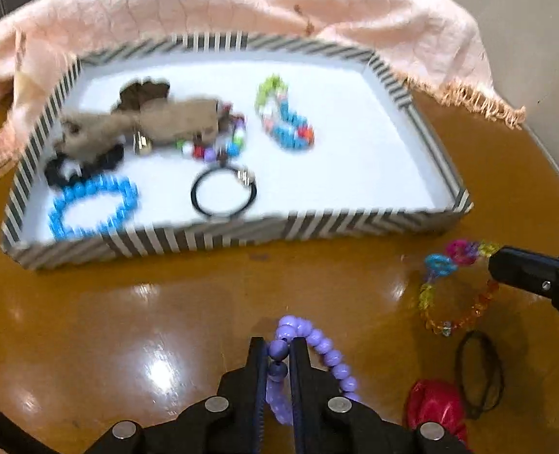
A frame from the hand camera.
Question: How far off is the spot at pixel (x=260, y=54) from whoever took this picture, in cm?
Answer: 28.8 cm

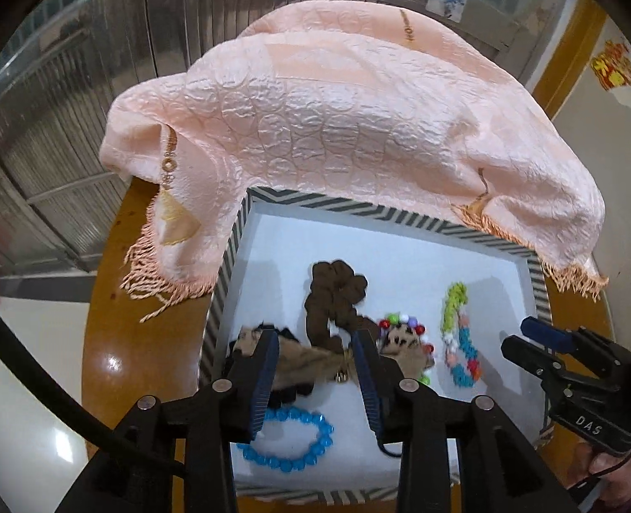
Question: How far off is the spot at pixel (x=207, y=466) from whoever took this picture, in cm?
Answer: 4.2 cm

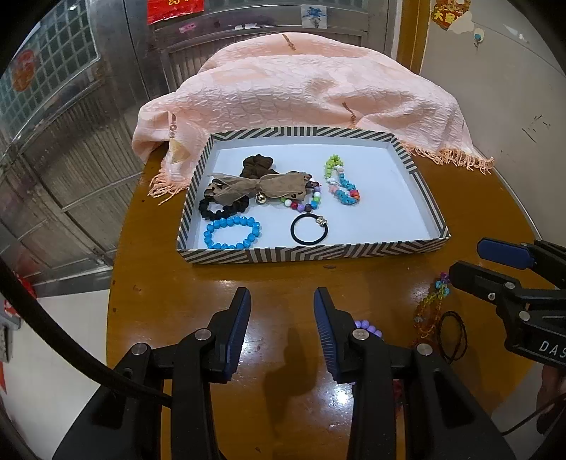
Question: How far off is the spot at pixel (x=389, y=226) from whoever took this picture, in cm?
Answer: 26.6 cm

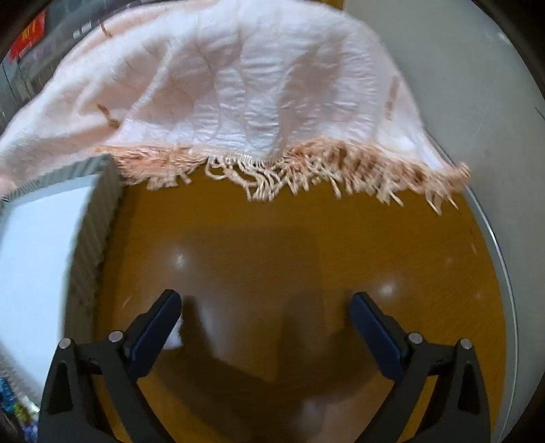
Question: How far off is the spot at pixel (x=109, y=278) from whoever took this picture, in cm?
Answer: 13.1 cm

